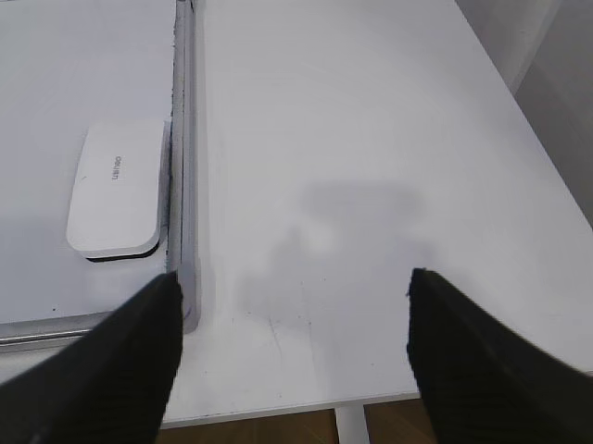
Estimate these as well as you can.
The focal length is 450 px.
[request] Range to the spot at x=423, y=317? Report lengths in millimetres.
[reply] 107 millimetres
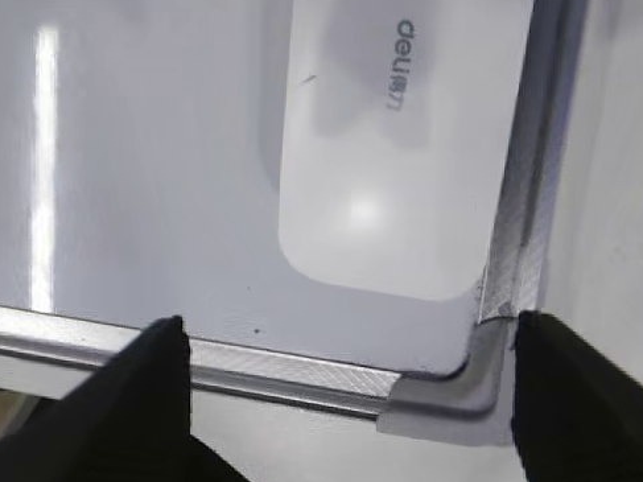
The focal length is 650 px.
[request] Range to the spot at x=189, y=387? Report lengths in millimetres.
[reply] 124 millimetres
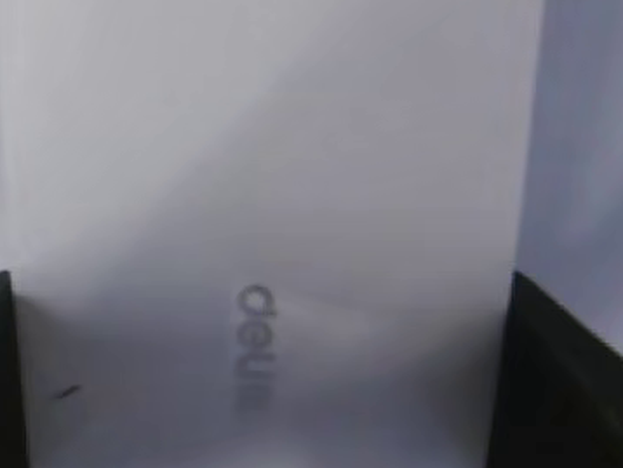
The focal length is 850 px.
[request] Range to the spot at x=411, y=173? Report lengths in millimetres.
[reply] 99 millimetres
